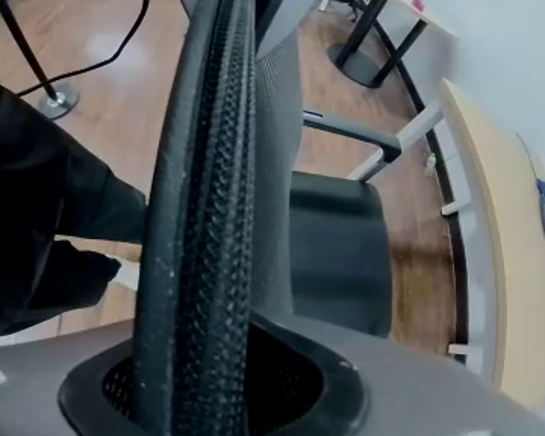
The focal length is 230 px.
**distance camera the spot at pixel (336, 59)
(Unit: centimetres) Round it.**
169cm from the camera.

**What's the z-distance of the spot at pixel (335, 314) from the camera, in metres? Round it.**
About 0.65m.

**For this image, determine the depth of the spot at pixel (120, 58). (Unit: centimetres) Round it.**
Estimated at 107cm.

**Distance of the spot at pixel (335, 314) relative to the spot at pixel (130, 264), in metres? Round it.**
About 0.79m.

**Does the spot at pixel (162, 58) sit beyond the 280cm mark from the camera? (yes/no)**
No.

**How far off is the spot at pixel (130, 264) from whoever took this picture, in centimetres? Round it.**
Approximately 83cm.

